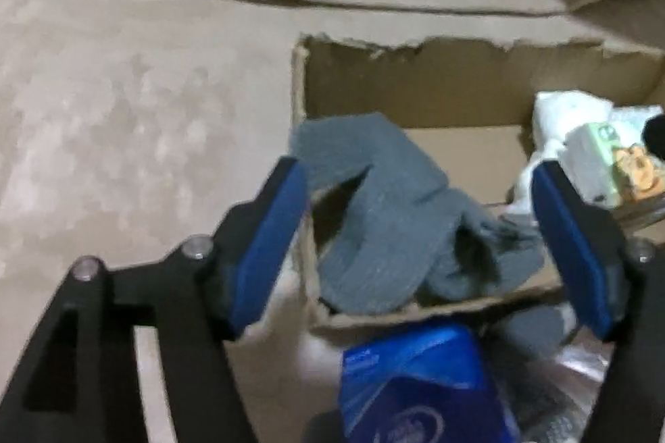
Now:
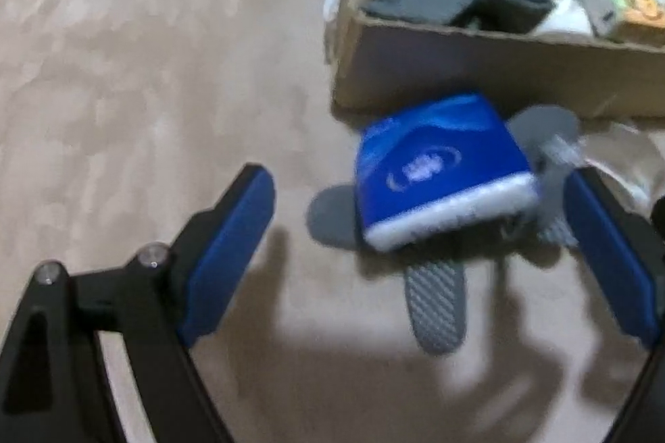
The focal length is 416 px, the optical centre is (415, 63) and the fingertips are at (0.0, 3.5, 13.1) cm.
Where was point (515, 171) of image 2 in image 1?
out of view
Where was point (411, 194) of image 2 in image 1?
out of view
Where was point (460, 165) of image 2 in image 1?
[443, 435]
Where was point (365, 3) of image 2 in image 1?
[326, 287]
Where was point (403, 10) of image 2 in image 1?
[368, 277]
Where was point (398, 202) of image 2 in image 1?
out of view
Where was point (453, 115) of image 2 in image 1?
[433, 362]
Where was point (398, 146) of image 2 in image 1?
[380, 397]
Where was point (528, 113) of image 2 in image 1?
[513, 320]
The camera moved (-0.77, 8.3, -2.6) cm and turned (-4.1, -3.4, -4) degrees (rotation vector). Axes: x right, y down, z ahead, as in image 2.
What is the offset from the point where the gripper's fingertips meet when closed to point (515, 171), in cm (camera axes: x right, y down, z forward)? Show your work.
Same point in image 1: out of view, so can't triangulate
Estimated depth ≈ 11.8 cm
Right of the camera ≈ 3.0 cm
Down from the camera ≈ 3.2 cm
From the fingertips = (right, down, depth) − fingertips = (3.0, 3.2, 11.8) − (0.0, 3.5, 13.1) = (3.0, -0.3, -1.3) cm
Between the fingers? maybe
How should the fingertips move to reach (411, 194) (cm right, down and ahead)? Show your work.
Same point in image 1: out of view, so can't triangulate
Estimated depth ≈ 12.1 cm
Right of the camera = (x − centre x) × depth / focal length = (411 − 415) × 12.1 / 416 = -0.1 cm
Down from the camera = (y − centre y) × depth / focal length = (194 − 63) × 12.1 / 416 = 3.8 cm
From the fingertips = (right, down, depth) − fingertips = (-0.1, 3.8, 12.1) − (0.0, 3.5, 13.1) = (-0.1, 0.3, -1.0) cm
Between the fingers? yes
